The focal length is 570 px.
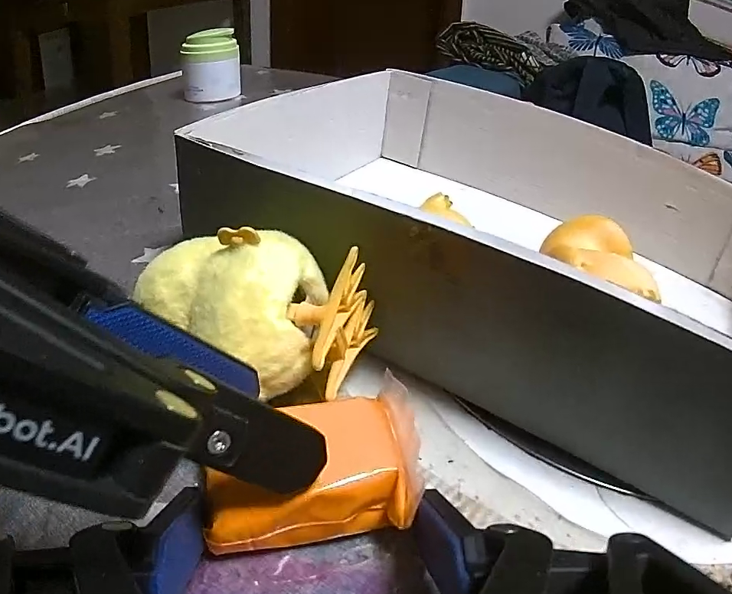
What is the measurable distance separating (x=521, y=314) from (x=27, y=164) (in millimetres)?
426

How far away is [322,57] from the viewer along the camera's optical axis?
8.098 feet

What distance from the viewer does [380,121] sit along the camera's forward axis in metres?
0.38

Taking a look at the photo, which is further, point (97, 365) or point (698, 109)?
point (698, 109)

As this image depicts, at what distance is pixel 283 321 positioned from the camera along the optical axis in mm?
180

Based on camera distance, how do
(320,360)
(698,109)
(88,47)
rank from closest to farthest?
(320,360), (698,109), (88,47)

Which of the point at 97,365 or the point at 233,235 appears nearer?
the point at 97,365

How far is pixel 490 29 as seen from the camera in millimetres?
1458

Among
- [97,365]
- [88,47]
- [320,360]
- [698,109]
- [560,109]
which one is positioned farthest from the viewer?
[88,47]

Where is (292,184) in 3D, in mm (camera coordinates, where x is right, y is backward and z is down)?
(-27, -207, -42)

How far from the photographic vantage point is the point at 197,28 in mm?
2436

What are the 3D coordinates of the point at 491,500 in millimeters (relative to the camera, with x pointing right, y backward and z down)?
(43, -177, 66)

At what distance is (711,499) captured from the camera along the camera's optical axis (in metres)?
0.16

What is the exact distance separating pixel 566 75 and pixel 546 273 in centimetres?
117.4

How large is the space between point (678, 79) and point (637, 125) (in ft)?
0.95

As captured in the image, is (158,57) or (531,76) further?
(158,57)

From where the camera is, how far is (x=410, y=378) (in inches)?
8.91

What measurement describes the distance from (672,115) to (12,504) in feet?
5.38

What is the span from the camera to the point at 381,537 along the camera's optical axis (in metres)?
0.16

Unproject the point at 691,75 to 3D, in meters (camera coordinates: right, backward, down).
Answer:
(0.904, -1.306, -0.632)

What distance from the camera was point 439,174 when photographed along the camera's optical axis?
38.4cm

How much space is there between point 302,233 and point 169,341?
81mm

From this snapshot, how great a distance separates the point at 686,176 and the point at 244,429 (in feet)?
0.97
